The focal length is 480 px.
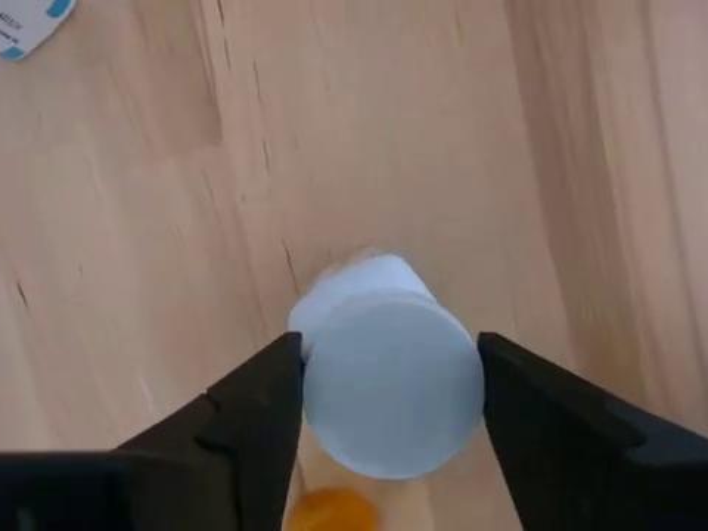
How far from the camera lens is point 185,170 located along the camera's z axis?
17.5cm

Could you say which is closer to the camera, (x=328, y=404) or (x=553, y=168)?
(x=328, y=404)

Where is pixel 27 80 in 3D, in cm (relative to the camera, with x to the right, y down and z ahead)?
(-11.7, -6.6, 17.0)

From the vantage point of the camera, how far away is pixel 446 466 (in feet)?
0.62

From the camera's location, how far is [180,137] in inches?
6.85

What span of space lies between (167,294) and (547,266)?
0.14m

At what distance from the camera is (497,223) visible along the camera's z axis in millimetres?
182

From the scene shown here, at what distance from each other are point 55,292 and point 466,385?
0.16m

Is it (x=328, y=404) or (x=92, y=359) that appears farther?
(x=92, y=359)

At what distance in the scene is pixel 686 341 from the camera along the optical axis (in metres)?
0.19

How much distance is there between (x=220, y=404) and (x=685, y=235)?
7.48 inches

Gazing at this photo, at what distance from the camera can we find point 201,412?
6.8 centimetres

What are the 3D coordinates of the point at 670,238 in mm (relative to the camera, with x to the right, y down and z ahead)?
(122, -11, 185)

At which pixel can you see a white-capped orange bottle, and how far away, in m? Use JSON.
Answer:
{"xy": [390, 385], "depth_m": 0.099}

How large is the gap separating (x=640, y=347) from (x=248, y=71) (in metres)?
0.18

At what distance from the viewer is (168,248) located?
177 mm

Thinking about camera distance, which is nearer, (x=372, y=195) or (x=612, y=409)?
(x=612, y=409)

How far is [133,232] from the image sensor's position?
0.577ft
